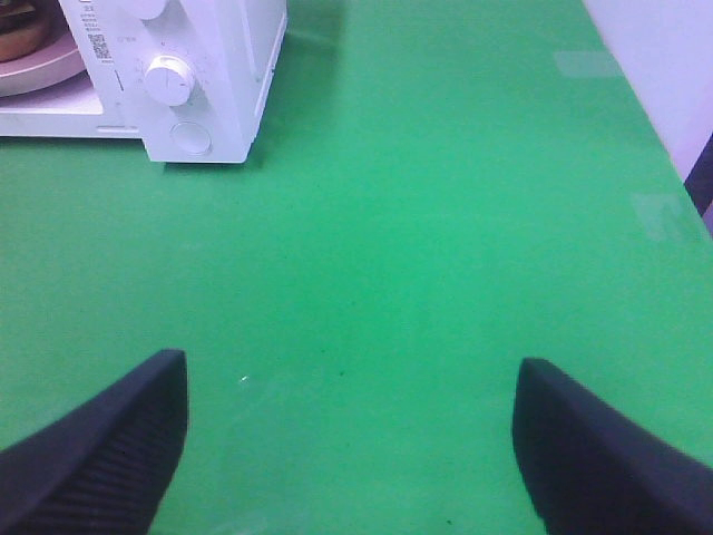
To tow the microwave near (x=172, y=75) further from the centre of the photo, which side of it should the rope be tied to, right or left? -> Left.
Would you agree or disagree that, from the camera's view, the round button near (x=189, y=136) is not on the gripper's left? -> Disagree.
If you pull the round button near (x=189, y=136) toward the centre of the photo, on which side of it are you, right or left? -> Right.
